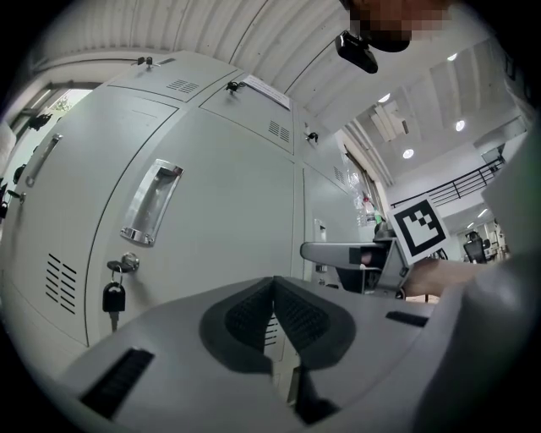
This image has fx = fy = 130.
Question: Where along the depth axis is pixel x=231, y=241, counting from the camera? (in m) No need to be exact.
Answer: 0.17 m

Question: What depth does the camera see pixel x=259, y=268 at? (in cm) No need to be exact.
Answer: 18 cm

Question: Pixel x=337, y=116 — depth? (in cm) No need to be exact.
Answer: 113 cm

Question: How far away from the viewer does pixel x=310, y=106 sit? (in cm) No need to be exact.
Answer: 126 cm

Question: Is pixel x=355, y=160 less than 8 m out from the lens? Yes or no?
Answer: Yes

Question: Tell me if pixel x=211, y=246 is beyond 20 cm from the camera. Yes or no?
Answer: No

